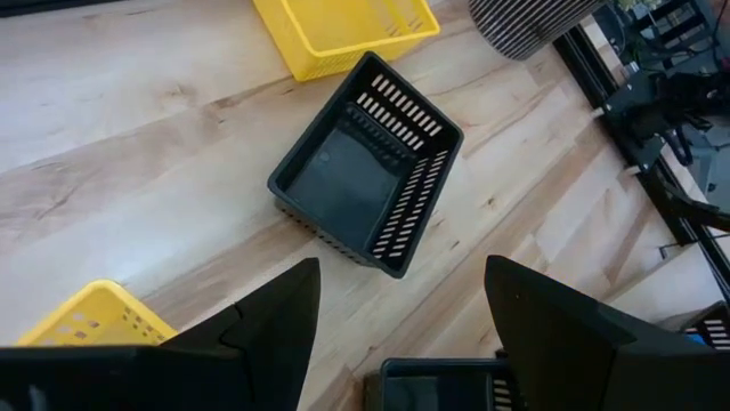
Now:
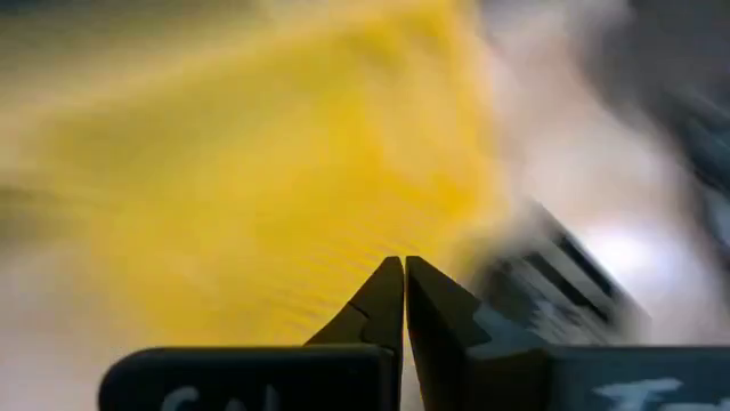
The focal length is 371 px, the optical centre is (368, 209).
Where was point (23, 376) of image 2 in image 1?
[17, 72]
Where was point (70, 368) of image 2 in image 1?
[41, 76]
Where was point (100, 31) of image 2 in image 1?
out of view
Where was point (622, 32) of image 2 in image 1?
out of view
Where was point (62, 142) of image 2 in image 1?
out of view
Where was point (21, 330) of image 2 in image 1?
[18, 52]
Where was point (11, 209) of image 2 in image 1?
out of view
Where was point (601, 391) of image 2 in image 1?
on the gripper
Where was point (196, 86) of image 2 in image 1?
out of view
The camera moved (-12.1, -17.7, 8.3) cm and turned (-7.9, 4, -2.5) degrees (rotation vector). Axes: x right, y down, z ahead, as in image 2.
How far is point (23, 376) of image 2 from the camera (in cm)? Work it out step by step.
Match in image 1: (17, 72)
Lens distortion: small
With the camera's turn undone = (17, 72) rotated by (7.9, -4, 2.5) degrees = (-55, -22)
Parallax in y = -22 - 376 = -398 px
Pixels from centre = -22 - 209 = -231 px
Depth = (focal length * move down - pixels from centre * move ahead) / parallax = (371 * (-17.7) - (-231) * 8.3) / (-398) = (-6566.7 - (-1917.3)) / (-398) = -4649.4 / (-398) = 11.7 cm
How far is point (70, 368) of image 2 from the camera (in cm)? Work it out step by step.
Match in image 1: (41, 76)
Lens distortion: small
With the camera's turn undone = (41, 76) rotated by (7.9, -4, 2.5) degrees = (-25, -15)
Parallax in y = -15 - 368 = -383 px
Pixels from centre = -15 - 209 = -224 px
Depth = (focal length * move down - pixels from centre * move ahead) / parallax = (371 * (-17.7) - (-224) * 8.3) / (-383) = (-6566.7 - (-1859.2)) / (-383) = -4707.5 / (-383) = 12.3 cm
